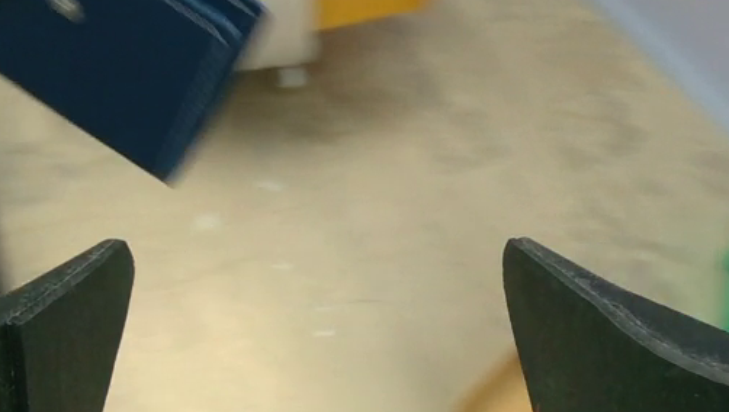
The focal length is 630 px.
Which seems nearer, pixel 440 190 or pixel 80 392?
pixel 80 392

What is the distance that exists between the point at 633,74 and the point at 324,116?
0.35 m

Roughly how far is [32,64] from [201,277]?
36.5 centimetres

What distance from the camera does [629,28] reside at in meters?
0.76

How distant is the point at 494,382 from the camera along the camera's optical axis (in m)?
0.50

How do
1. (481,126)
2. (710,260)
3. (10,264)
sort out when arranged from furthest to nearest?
1. (481,126)
2. (710,260)
3. (10,264)

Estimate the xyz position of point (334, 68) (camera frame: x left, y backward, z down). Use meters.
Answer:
(0.034, -0.690, -0.151)

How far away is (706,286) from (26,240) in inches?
24.15

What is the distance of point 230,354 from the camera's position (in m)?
0.52

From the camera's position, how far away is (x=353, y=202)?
600 mm

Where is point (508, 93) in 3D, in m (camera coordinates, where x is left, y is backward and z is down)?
(-0.154, -0.687, -0.122)

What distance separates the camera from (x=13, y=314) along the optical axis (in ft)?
0.31

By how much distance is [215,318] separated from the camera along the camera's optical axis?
0.53m

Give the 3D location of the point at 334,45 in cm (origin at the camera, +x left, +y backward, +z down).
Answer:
(3.5, -71.0, -18.2)

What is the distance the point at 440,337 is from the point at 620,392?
1.474ft

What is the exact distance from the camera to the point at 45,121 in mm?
625

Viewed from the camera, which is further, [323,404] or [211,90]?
[323,404]

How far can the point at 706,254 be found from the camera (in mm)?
598

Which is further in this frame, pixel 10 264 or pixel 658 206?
pixel 658 206

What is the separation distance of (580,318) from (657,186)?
0.58 m

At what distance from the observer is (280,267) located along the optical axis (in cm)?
56.0

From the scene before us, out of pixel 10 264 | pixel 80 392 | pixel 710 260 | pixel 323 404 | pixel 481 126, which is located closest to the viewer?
pixel 80 392

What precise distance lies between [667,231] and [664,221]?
0.038 ft
